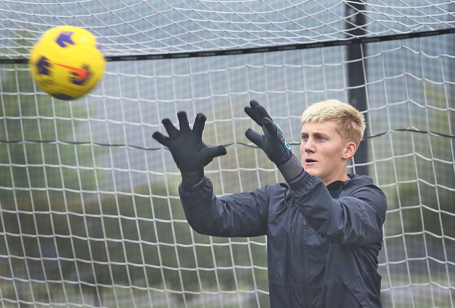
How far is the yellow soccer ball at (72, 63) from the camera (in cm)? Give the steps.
Edge pixels: (28, 63), (106, 63)
Actual span ≈ 19.6 cm
Span in pixels = 106 − 28 = 78 px
Focal length ≈ 3240 px
Depth = focal length × actual span ÷ span in pixels = 3240 × 19.6 ÷ 78 = 814.2 cm
